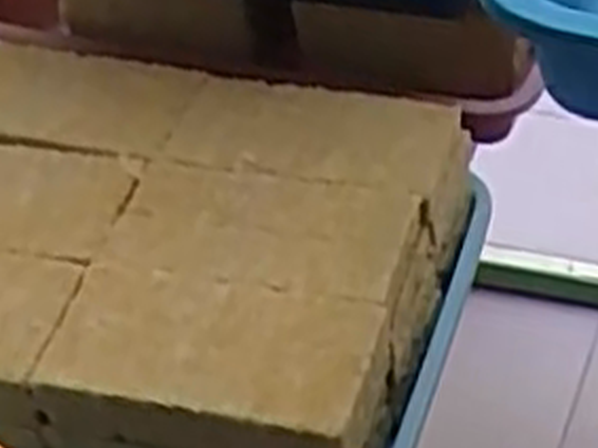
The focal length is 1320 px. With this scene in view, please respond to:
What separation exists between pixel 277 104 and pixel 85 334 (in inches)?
7.35

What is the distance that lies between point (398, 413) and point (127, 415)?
0.14 meters

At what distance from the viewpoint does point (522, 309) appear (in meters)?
1.34

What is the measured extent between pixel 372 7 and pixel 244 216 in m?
0.19

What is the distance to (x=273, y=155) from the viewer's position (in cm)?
72.1

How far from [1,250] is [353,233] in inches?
6.99

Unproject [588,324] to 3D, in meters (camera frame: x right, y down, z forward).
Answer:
(0.291, 0.102, 1.313)

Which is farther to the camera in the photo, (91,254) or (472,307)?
(472,307)

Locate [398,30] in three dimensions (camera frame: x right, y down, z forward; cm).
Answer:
(6.1, -12.0, 81.7)

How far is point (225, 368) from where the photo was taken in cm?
61.5

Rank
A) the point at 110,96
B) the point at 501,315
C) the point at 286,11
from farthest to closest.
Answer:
the point at 501,315 > the point at 286,11 > the point at 110,96

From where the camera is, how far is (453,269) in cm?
74.4

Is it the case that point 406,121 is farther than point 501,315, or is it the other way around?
point 501,315

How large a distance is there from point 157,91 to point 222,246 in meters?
0.14

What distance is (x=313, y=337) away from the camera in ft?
2.02

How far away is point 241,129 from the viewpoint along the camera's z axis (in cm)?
73.4

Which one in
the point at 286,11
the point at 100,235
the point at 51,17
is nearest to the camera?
the point at 100,235

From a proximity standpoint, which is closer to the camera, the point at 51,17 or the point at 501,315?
the point at 51,17

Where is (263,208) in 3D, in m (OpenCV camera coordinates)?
(-0.018, -0.008, 0.680)

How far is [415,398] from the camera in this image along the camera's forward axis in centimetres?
68.7

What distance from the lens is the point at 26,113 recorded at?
0.77 meters

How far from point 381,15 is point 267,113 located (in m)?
0.12

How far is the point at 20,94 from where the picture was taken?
789 mm
